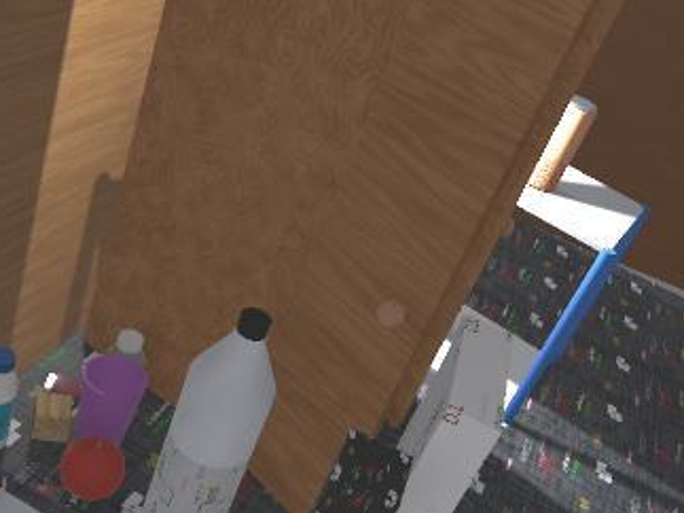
Q1. dist the can at (564,145) to the point at (96,73)?
[A] 19.8 cm
[B] 83.6 cm
[C] 40.7 cm
A1. [B]

Q2. From this vantage point, how far off is the can at (564,145)?
[A] 127.6 cm
[B] 81.6 cm
A2. [A]

Q3. What is the distance between the camera and the point at (297,444)?
[A] 102.6 cm
[B] 211.7 cm
[C] 147.4 cm
[D] 71.4 cm
A3. [A]

Q4. I'm trying to tell which is farther from the camera, the point at (162,64) or the point at (680,319).
[A] the point at (680,319)
[B] the point at (162,64)
A4. [A]

Q5. Camera-to-point at (45,384) range?
[A] 61.0 cm
[B] 108.3 cm
A5. [B]

Q6. Please compare the point at (214,446) and the point at (96,73) and say which is nearer to the camera.
[A] the point at (214,446)
[B] the point at (96,73)
A6. [A]

Q7. Distance from the point at (297,444) to the point at (45,384)?
[A] 16.6 cm
[B] 32.5 cm
A7. [B]

